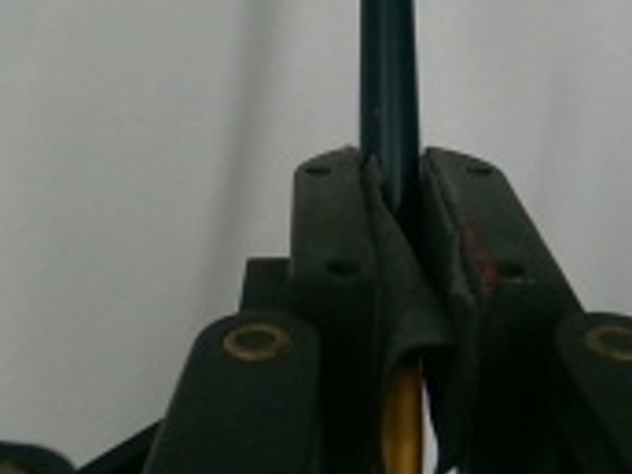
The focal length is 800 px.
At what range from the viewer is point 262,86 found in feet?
0.62

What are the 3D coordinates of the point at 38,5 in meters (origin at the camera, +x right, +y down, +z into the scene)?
(-0.068, -0.057, 0.191)

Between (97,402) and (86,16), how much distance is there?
3.66 inches

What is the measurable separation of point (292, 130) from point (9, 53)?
0.237 feet

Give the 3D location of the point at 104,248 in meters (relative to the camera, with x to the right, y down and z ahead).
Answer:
(-0.051, 0.002, 0.192)

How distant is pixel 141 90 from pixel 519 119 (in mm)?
90

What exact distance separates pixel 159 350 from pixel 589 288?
0.334 ft

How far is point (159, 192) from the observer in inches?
7.51

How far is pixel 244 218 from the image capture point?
0.19 m

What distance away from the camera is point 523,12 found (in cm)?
18.5

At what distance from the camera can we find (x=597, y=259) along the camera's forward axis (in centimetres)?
18.6

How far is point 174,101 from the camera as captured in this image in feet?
0.62

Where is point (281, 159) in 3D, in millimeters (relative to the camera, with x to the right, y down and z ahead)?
(-8, -19, 189)

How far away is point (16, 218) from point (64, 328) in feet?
0.10

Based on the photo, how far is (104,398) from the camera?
0.632ft

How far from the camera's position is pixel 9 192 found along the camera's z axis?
7.59 inches

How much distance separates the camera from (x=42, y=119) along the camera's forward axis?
0.19 metres

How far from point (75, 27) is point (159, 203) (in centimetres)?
4.8
